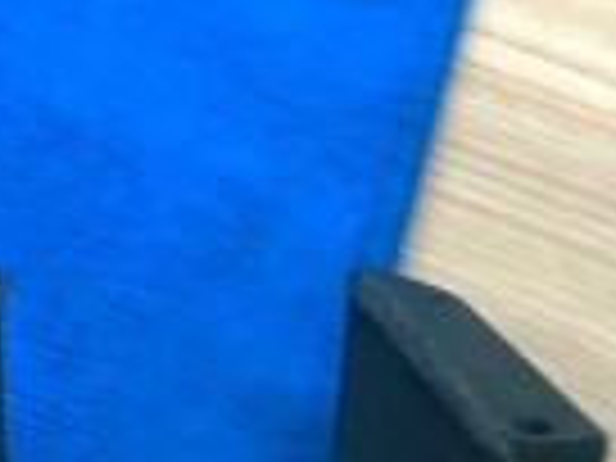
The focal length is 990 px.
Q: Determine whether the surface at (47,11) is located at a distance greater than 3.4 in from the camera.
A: Yes
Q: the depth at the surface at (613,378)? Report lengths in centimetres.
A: 13.9 cm
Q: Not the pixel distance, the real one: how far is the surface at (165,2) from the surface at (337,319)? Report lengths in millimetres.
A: 70 mm
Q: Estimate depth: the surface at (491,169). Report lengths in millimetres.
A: 156 mm
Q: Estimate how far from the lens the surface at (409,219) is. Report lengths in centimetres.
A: 14.8 cm
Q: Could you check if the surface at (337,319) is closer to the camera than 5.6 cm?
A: No
